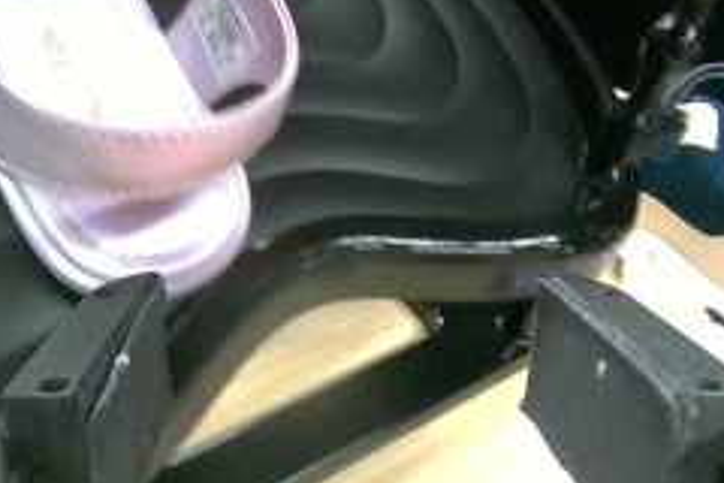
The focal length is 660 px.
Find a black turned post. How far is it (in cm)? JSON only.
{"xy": [613, 149], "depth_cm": 21.0}
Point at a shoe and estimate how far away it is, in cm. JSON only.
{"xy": [58, 34], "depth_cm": 16.0}
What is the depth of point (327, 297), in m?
0.17
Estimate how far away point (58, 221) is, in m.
0.14
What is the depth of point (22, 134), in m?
0.11
